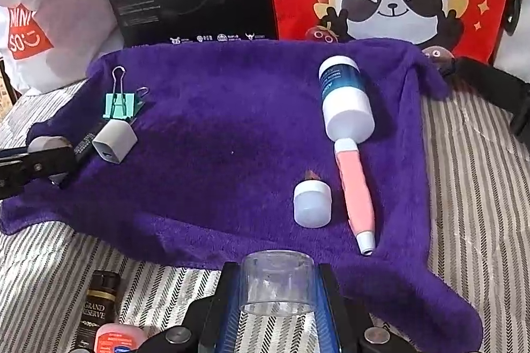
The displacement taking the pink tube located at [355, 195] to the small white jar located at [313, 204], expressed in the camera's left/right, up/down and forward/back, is 2.7cm to the left, 0.5cm down and 1.0cm back.
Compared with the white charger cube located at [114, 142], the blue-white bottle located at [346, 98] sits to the right in the photo.
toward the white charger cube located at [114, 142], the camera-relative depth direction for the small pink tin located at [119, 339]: farther
